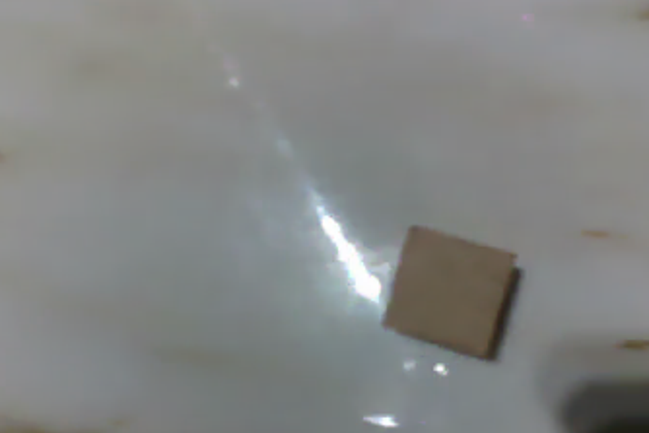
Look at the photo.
(1) Estimate how far from the lens the small tan block @ [455, 276] is. (in inches) Tell me briefly.
Solution: The camera sees the small tan block @ [455, 276] at a depth of 9in.
